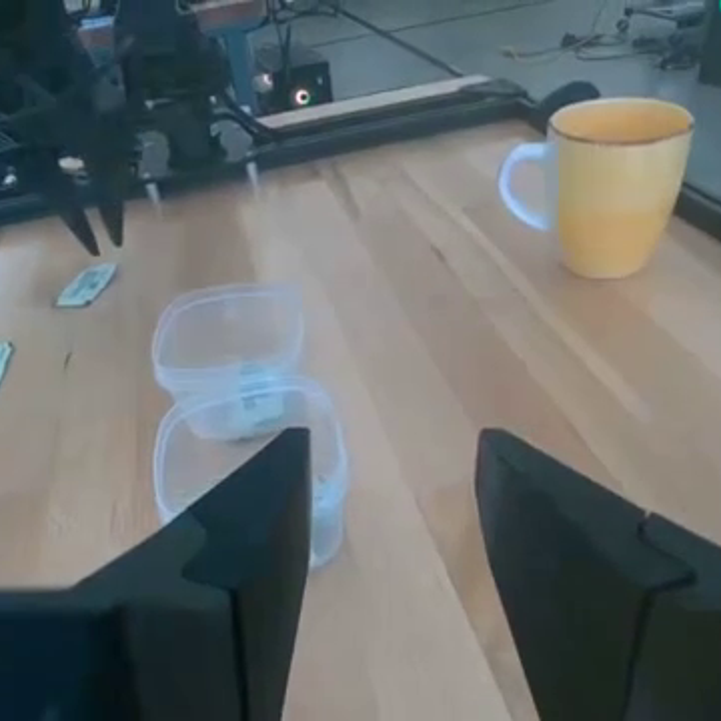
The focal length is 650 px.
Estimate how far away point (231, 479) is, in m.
0.08
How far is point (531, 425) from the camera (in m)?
0.36
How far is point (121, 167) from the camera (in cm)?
49.9
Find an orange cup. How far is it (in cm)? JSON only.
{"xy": [611, 153], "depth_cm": 39.8}
